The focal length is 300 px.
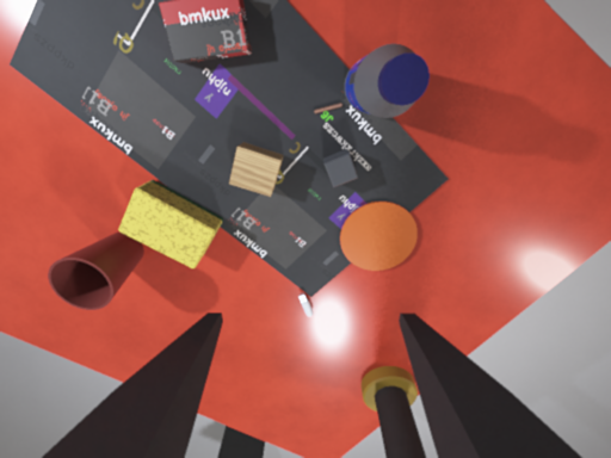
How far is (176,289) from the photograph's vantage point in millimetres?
435

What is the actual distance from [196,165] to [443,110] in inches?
11.41

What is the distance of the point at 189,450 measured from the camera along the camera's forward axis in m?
1.738

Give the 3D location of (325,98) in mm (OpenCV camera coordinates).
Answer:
(21, -142, 321)

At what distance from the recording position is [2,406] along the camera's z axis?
160.8 centimetres

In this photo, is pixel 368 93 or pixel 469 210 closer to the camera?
pixel 368 93

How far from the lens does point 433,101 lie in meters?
0.323

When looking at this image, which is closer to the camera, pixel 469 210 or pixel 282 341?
pixel 469 210

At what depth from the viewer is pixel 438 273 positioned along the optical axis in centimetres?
41.4

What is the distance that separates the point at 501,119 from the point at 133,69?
0.405 meters

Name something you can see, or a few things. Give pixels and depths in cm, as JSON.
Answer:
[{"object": "plug", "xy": [306, 304], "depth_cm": 42.5}, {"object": "bottle", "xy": [393, 81], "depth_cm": 18.9}, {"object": "sponge", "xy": [170, 223], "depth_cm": 34.4}, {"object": "coaster", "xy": [378, 235], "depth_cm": 38.4}, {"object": "cube", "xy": [340, 167], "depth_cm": 32.2}, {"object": "box", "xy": [205, 29], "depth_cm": 27.8}]

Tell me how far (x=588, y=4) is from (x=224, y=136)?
1134 millimetres

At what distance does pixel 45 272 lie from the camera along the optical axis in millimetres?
428

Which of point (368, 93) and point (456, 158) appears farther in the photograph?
point (456, 158)

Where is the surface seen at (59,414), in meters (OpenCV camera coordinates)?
(-1.356, 1.021, 1.627)

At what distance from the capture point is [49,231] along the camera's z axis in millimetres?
400

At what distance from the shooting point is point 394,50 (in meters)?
0.207

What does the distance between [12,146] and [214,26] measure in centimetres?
29.0
